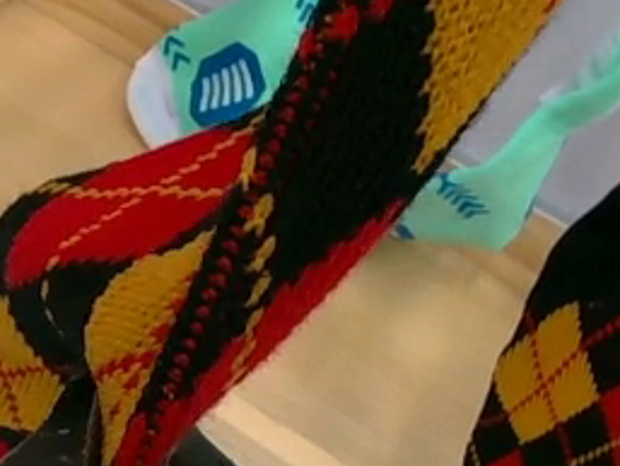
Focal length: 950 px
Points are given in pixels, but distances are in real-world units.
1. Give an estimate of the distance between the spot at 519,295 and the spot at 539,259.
They're about 2.5 centimeters apart.
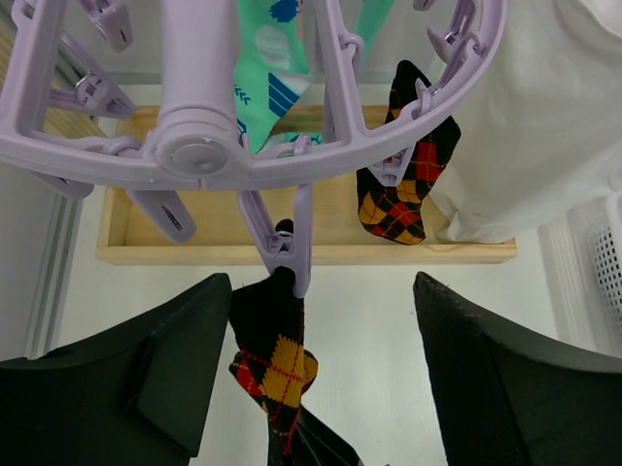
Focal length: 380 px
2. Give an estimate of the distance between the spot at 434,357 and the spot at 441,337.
They're about 1.2 centimeters apart.
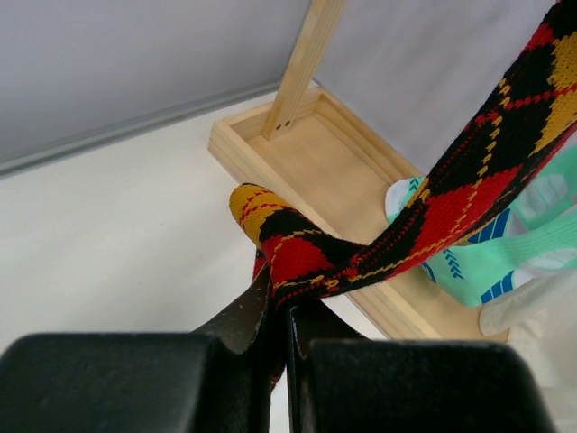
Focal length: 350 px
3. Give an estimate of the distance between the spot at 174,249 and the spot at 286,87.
They're about 26.2 centimeters apart.
